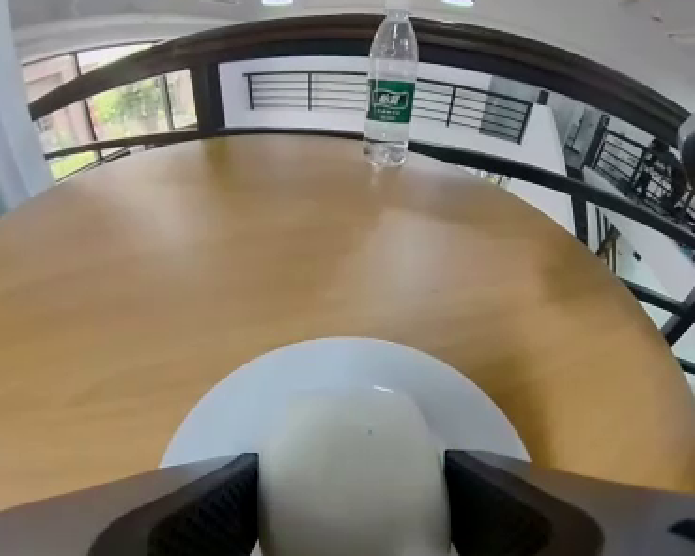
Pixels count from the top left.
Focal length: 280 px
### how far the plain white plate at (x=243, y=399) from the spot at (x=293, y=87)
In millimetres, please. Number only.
6813

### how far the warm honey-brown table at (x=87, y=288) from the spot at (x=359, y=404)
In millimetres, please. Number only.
238

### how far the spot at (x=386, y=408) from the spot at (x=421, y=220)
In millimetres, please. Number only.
223

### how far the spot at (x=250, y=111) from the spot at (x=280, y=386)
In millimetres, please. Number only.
7283

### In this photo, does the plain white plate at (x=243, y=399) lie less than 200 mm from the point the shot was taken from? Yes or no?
yes

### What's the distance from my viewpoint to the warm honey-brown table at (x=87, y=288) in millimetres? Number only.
182

